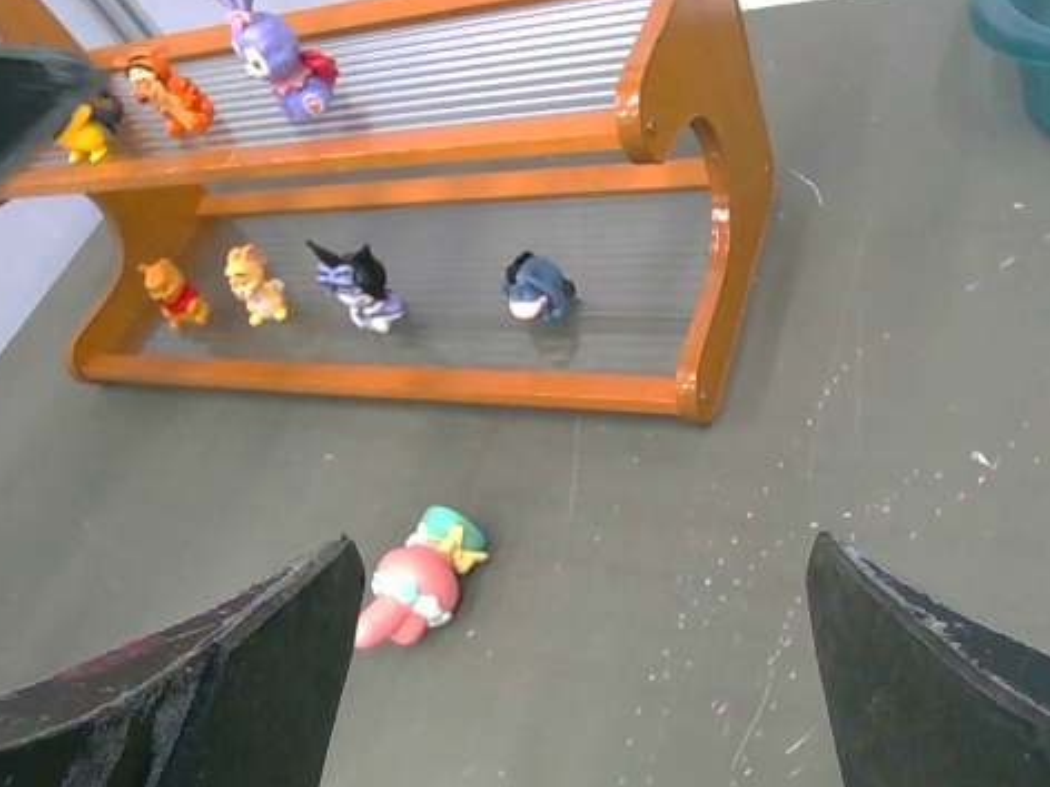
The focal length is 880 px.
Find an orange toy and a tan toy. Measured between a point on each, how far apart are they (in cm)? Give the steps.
Orange toy: at (156, 83), depth ≈ 46.8 cm
Tan toy: at (245, 272), depth ≈ 57.4 cm
Offset across the image ≈ 8.3 cm
Depth offset = 57.4 − 46.8 = 10.6 cm
Total distance = √(offset across the image² + depth offset²) = √(8.3² + 10.6²) = 13.5 cm
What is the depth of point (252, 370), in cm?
57.3
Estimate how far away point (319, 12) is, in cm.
51.6
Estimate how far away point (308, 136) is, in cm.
44.9
